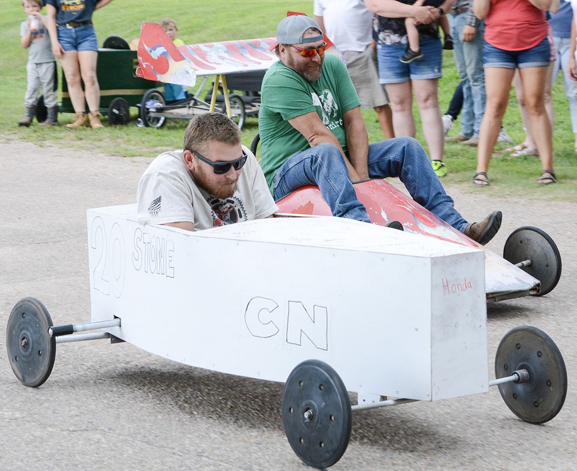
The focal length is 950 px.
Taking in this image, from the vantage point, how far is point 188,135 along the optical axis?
3.62 m

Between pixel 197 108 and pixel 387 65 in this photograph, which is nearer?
pixel 387 65

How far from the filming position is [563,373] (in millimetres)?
3045

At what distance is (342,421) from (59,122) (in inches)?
399

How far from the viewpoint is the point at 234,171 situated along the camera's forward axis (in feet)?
11.9

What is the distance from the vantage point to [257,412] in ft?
11.2

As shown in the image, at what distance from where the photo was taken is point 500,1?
705 cm

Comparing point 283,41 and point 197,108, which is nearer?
point 283,41

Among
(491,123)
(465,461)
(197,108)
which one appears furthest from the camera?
(197,108)

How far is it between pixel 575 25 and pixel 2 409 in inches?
222

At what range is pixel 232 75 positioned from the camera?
35.7ft

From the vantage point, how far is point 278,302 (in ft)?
9.98

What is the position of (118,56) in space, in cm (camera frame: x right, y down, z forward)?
(-216, -227, 1208)

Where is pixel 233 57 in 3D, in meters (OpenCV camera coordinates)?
(-0.59, -1.88, 10.12)

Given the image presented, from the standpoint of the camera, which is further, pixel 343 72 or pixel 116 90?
pixel 116 90

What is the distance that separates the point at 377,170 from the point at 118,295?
6.69 feet

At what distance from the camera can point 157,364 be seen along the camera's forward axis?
4.04 m

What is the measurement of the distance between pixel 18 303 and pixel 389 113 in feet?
17.2

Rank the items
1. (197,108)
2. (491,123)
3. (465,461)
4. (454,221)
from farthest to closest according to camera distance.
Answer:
(197,108) → (491,123) → (454,221) → (465,461)

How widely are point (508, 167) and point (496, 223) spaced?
360 centimetres

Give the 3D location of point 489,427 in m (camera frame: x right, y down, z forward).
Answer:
(0.68, 0.65, 3.24)

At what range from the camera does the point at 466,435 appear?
3182 millimetres

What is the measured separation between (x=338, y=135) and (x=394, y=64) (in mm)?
2376
